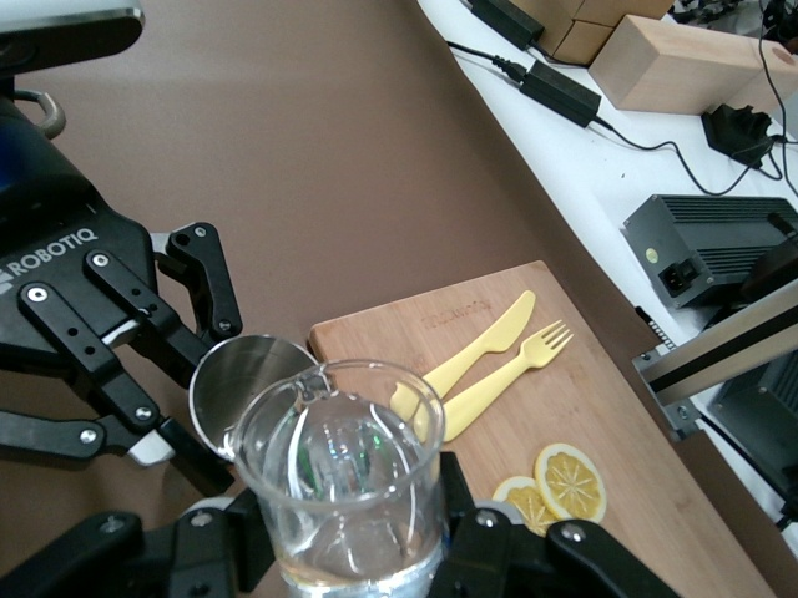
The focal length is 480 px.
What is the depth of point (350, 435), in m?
0.15
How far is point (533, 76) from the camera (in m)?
0.65
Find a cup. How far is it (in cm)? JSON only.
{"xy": [339, 470], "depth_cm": 13.9}
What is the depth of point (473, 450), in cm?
33.5
